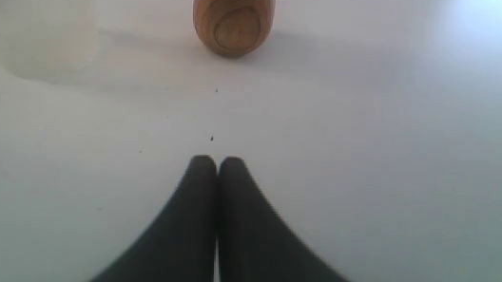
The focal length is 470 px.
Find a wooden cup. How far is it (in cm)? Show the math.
Position in the image: (233, 3)
Edges: (193, 4), (274, 7)
Span in pixels = √((274 − 193)² + (7 − 4)²) = 81 px
Physical span ≈ 7.1 cm
Distance from the camera = focal length × physical span / span in pixels = 470 × 7.1 / 81 = 41.2 cm
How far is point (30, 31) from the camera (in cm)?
36.2
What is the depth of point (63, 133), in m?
0.344
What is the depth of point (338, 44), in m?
0.472
